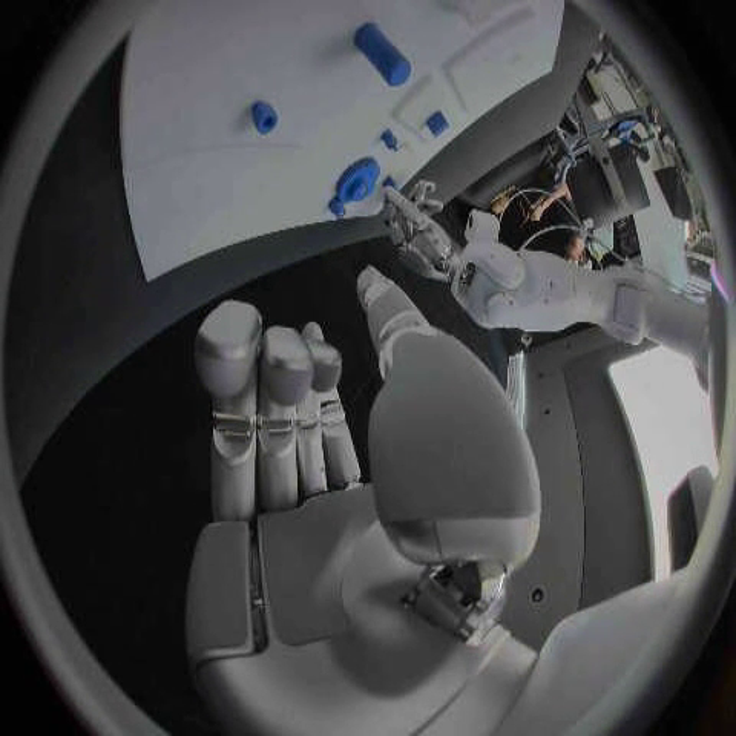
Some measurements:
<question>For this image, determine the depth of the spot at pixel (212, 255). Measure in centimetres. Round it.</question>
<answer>That's 18 centimetres.</answer>
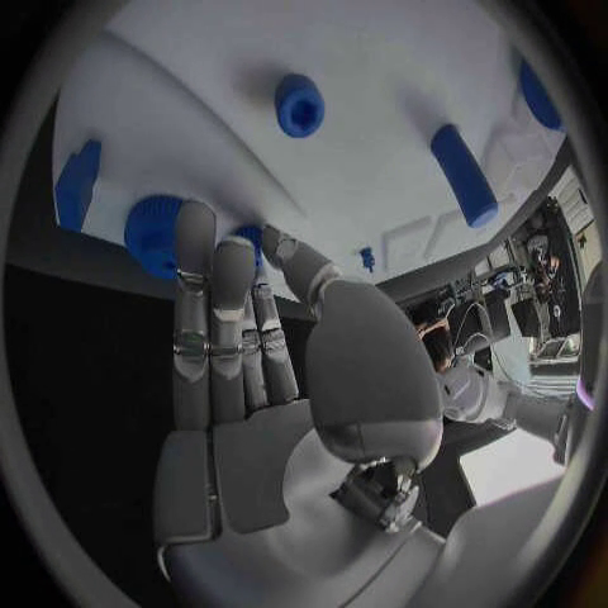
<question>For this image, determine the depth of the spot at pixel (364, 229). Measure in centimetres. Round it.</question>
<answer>That's 14 centimetres.</answer>
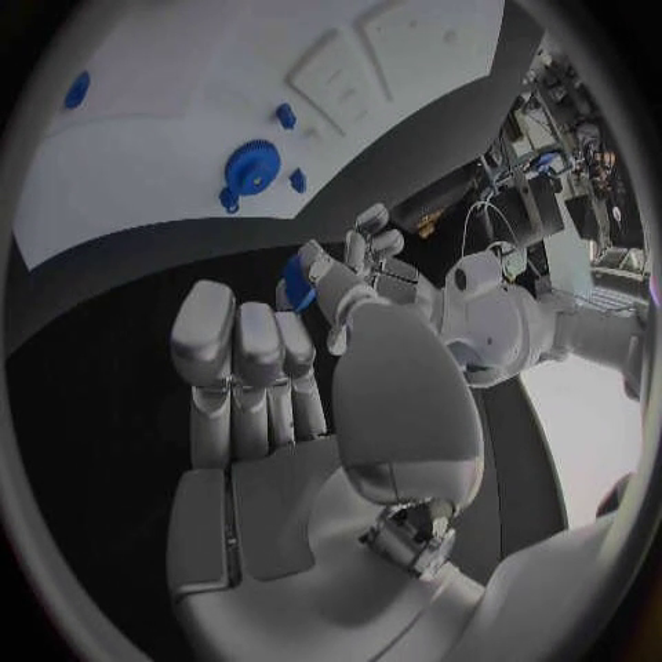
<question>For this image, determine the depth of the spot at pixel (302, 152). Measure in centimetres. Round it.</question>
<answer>That's 18 centimetres.</answer>
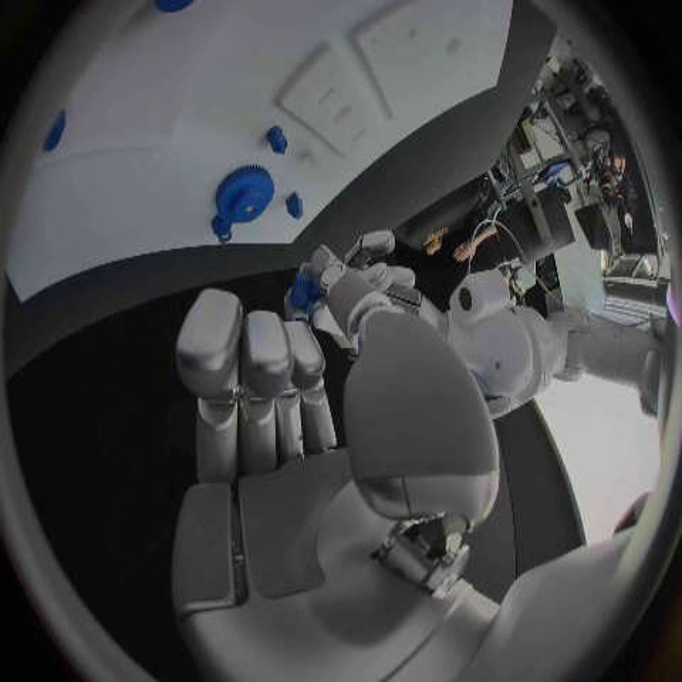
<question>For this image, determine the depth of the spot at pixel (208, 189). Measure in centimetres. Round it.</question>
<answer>That's 13 centimetres.</answer>
